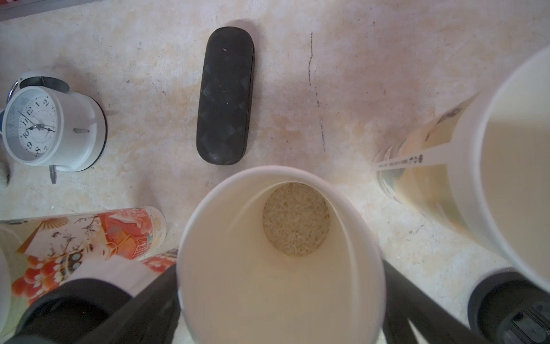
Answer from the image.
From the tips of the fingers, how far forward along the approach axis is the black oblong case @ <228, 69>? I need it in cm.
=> 19.8 centimeters.
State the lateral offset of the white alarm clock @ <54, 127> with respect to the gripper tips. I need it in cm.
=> Left: 31.2 centimeters.
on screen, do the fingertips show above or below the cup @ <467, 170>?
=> Below.
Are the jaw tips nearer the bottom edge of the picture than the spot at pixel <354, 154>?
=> Yes.
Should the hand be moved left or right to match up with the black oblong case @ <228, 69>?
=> Left.
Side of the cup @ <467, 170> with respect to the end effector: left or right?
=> Right.
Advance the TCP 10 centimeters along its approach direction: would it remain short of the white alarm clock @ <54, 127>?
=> Yes.
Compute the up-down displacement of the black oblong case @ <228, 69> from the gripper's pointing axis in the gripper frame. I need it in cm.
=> Up: 8.4 centimeters.
